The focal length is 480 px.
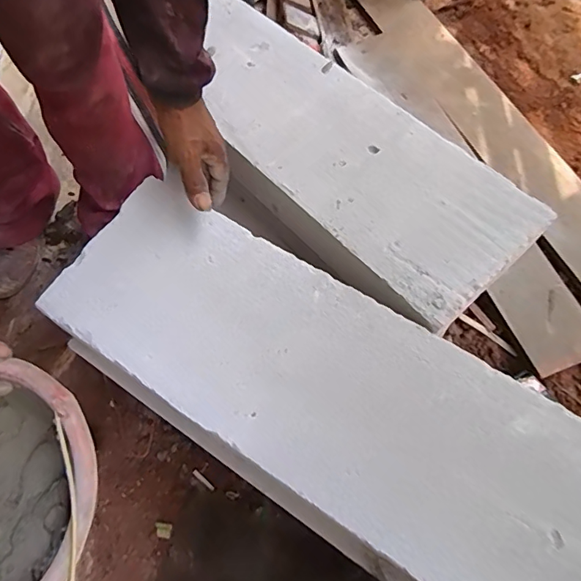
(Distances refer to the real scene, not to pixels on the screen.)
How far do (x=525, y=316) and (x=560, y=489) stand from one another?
0.401 meters

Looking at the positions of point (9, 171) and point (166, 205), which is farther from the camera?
point (9, 171)

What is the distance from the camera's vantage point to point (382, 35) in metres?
1.085

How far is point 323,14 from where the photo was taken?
1.048 m

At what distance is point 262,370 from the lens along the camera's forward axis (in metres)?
0.487

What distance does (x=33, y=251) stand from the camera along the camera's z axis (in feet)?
2.613

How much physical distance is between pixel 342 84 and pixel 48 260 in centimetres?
58.7

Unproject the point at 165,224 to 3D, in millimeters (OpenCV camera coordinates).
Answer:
(-145, -77, 532)

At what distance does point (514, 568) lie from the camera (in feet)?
1.462

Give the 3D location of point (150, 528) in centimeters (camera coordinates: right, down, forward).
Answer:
(-19.6, 32.5, 66.2)

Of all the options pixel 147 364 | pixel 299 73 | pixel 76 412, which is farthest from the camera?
pixel 299 73

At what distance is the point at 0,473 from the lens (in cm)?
58.8

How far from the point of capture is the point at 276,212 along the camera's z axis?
632 millimetres

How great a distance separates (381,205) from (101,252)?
0.325 metres

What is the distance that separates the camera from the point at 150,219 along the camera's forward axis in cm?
53.1

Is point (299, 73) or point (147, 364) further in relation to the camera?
point (299, 73)

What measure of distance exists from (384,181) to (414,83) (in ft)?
1.712

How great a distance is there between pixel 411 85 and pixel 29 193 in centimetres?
76.6

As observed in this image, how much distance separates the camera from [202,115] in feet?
1.535

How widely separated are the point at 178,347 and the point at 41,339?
398 millimetres

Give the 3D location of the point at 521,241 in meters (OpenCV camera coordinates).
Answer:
(0.244, -0.055, 0.550)

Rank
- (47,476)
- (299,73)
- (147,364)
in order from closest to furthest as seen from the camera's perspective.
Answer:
(147,364), (47,476), (299,73)

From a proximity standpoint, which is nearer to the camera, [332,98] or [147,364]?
[147,364]
